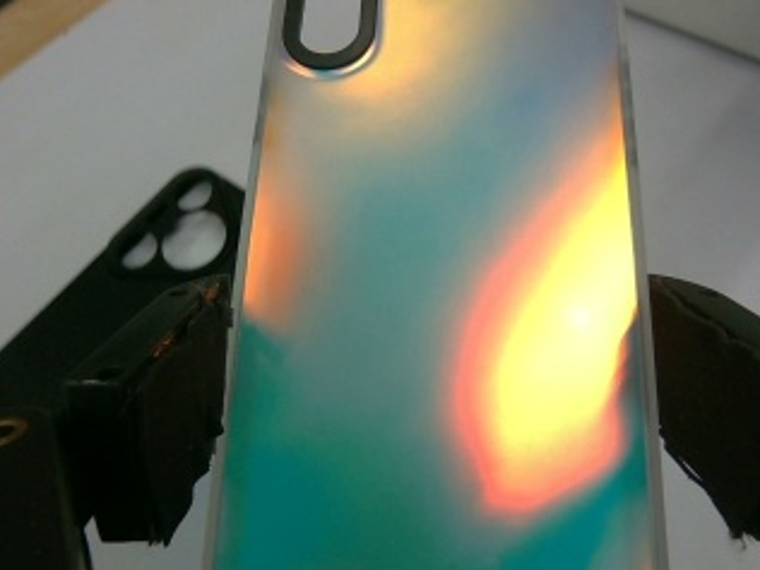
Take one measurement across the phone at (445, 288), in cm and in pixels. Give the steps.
Physical size ≈ 6.9 cm
Edge pixels: (244, 288), (643, 288)
Size in the image = 643 - 244 = 399 px
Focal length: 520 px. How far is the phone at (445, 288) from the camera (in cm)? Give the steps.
Distance from the camera = focal length · physical size / size in the image = 520 · 6.9 / 399 = 9.0 cm
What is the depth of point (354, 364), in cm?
8.8
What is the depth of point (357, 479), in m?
0.083
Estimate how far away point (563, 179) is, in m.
0.093
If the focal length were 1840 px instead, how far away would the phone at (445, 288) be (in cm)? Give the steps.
Distance from the camera = focal length · physical size / size in the image = 1840 · 6.9 / 399 = 31.8 cm
